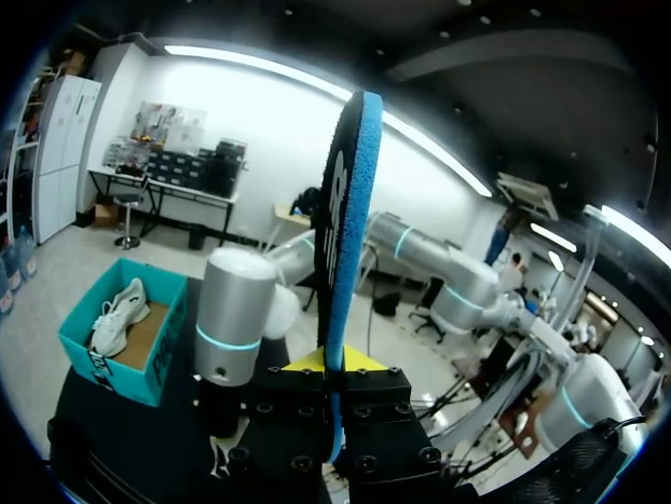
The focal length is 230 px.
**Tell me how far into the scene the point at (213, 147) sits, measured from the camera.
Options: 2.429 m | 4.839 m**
2.429 m

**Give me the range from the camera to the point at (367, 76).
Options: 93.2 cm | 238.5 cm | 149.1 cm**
238.5 cm

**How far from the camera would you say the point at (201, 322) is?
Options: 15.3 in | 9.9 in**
9.9 in

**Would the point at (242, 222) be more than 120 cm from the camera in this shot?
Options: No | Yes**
Yes

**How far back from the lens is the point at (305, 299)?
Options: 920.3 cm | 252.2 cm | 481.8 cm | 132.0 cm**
252.2 cm

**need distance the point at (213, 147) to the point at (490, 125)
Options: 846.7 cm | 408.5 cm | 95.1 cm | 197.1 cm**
408.5 cm

